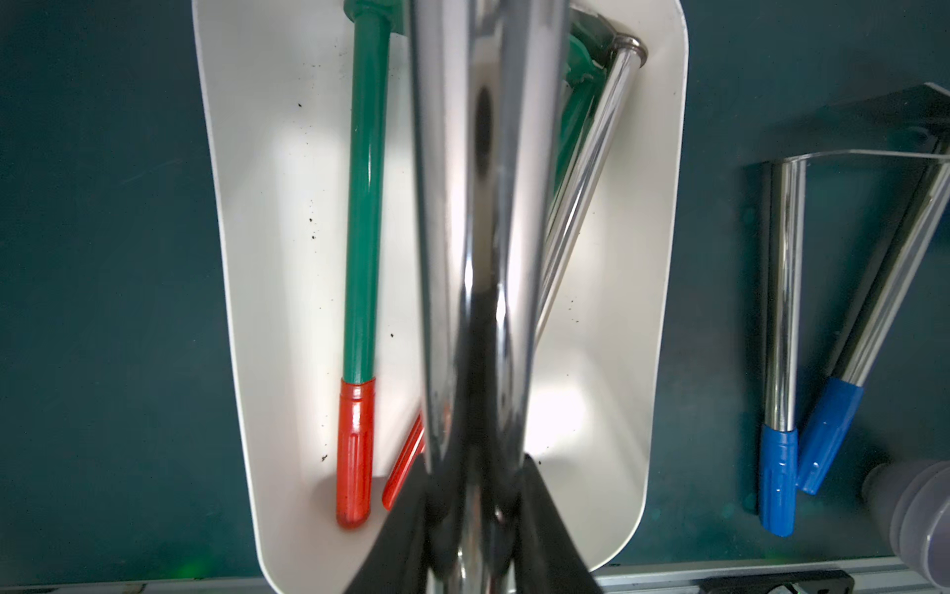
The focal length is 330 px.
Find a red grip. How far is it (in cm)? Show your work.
Location: (357, 394)
Edge pixels: (353, 528), (356, 385)
Apparent size = sqrt((356 - 353)^2 + (528 - 385)^2) = 143 px
Real size ≈ 10.8 cm
Depth = focal length * real size / apparent size = 330 * 10.8 / 143 = 24.9 cm
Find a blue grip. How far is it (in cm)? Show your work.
Location: (832, 415)
Edge pixels: (799, 488), (847, 383)
Apparent size = sqrt((847 - 799)^2 + (488 - 383)^2) = 115 px
Real size ≈ 10.6 cm
Depth = focal length * real size / apparent size = 330 * 10.6 / 115 = 30.4 cm
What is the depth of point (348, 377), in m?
0.236
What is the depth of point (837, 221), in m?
0.314
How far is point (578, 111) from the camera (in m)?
0.227
